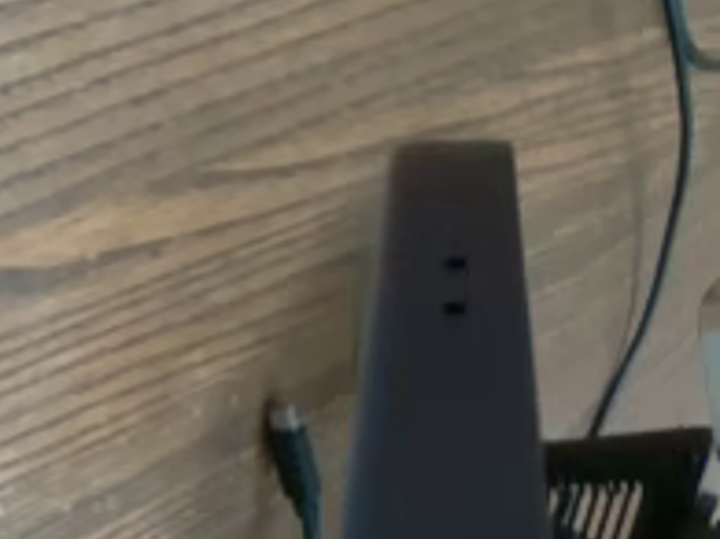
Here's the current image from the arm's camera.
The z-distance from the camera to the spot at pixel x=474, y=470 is 84 millimeters.
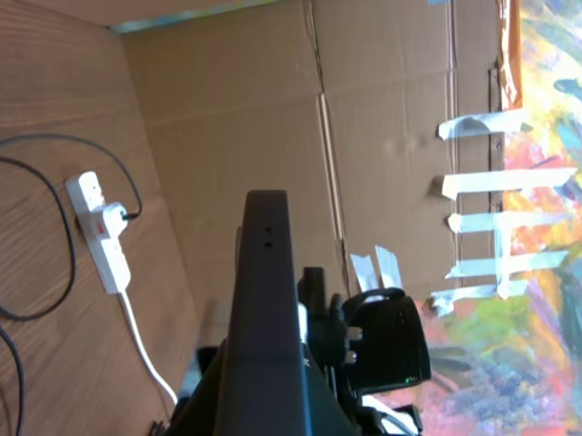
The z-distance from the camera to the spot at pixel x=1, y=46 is 490 millimeters.
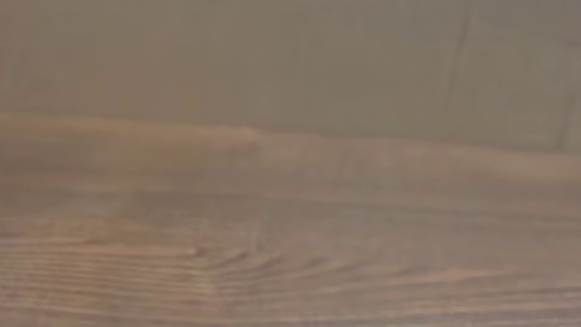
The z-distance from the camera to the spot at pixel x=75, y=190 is 471 millimeters.
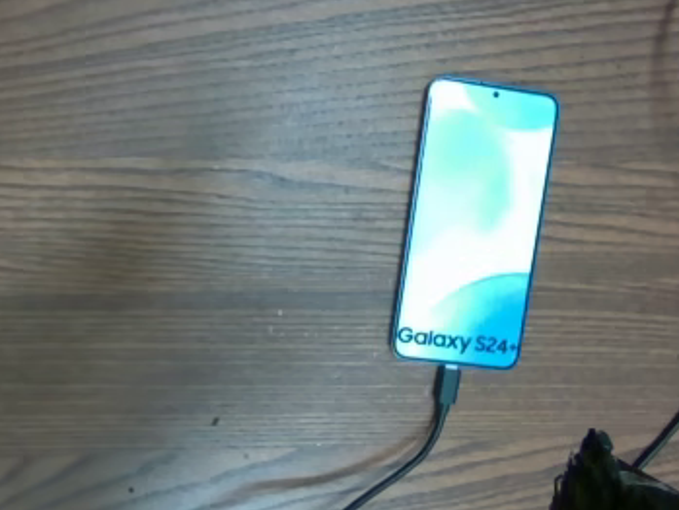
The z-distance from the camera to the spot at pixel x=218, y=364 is 351 millimeters.
